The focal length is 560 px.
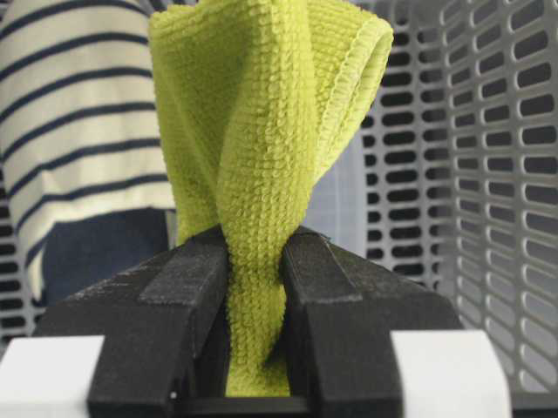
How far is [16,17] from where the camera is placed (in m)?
0.299

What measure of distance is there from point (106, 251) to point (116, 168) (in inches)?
2.74

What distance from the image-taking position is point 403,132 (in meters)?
0.391

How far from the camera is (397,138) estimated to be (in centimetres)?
39.2

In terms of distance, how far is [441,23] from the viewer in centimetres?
36.2

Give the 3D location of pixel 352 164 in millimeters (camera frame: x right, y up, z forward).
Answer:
(49, 24, 327)

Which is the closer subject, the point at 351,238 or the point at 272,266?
the point at 272,266

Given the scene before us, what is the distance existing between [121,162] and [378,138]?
7.21 inches

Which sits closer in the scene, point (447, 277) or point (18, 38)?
point (18, 38)

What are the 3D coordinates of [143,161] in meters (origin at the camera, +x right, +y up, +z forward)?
(-0.065, 0.023, 0.288)

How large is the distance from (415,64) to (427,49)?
1.3cm

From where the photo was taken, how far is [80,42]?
293 millimetres

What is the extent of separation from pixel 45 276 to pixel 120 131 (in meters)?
0.109

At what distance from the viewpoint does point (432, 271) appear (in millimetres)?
401

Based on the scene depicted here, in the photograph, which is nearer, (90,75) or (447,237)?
(90,75)

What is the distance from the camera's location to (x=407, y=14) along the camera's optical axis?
1.258ft

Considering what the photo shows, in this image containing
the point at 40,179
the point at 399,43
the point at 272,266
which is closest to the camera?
the point at 272,266

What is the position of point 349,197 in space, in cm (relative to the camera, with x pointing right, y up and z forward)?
(4.7, 0.5, 32.7)

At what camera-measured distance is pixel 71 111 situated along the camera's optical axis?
28.9 cm

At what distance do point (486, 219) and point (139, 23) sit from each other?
0.231 m

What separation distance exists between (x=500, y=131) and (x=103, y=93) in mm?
216

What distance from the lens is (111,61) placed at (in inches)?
11.58

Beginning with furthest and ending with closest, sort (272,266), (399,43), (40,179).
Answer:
(399,43)
(40,179)
(272,266)
